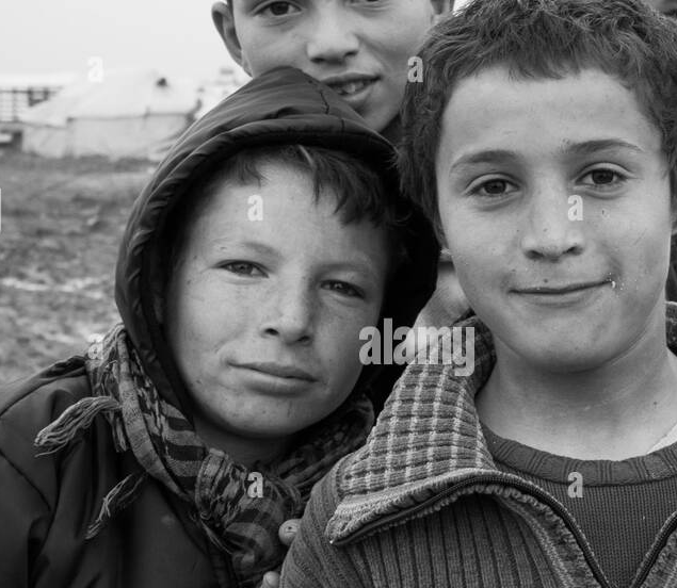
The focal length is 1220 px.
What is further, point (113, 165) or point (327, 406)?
point (113, 165)

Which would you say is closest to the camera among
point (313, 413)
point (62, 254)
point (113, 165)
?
point (313, 413)

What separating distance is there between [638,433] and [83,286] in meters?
10.2

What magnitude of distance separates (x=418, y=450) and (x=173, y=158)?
0.62 meters

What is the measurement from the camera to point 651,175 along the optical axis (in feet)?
5.18

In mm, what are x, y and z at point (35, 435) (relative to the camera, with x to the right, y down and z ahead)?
(-413, 194, 1684)

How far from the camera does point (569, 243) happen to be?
150 cm

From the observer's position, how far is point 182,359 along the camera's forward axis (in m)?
1.83

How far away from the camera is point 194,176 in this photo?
1832 mm

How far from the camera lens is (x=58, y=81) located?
48623mm

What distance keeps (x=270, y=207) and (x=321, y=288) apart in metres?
0.14

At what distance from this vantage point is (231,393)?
1.77 meters

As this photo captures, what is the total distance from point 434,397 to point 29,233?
13562 millimetres

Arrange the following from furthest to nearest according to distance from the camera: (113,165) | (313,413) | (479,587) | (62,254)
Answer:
(113,165), (62,254), (313,413), (479,587)

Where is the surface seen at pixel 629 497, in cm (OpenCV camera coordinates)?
(37, 26, 152)

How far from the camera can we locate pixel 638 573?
145cm

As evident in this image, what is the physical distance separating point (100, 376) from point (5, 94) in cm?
4211

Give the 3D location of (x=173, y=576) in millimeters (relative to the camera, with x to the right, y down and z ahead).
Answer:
(-227, 389, 1667)

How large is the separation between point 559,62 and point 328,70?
73 centimetres

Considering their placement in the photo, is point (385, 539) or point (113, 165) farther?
point (113, 165)

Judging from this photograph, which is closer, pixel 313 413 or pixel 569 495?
pixel 569 495

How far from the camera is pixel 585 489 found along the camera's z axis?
1538 millimetres

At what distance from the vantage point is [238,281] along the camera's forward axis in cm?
179
